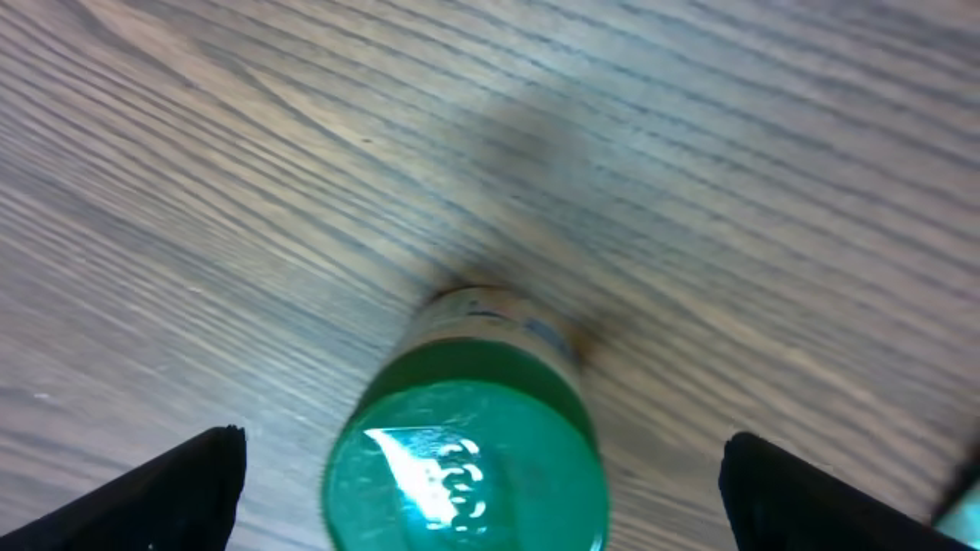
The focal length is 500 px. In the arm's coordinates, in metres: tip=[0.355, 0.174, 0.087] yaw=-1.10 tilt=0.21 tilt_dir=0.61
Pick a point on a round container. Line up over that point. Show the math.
Round container: at (464, 467)
Spot straight below the gripper: (486, 427)
Gap right in the image ≈ -0.004 m
Gap up in the image ≈ -0.008 m
Image right, in the arm's axes = (cos(yaw), sin(yaw)) = (cos(-1.10), sin(-1.10)) = (0.454, -0.891)
Image up, in the arm's axes = (-sin(yaw), cos(yaw)) = (0.891, 0.454)
Move = gap right × image right + gap up × image up = -0.004 × (0.454, -0.891) + (-0.008) × (0.891, 0.454) = (-0.009, 0.000) m
New position = tip + move = (0.355, 0.174) + (-0.009, 0.000) = (0.346, 0.174) m
Distance to move = √((-0.009)² + 0.000²) = 0.009 m
Lined up before moving (within 0.02 m)? 0.009 < 0.02, so yes
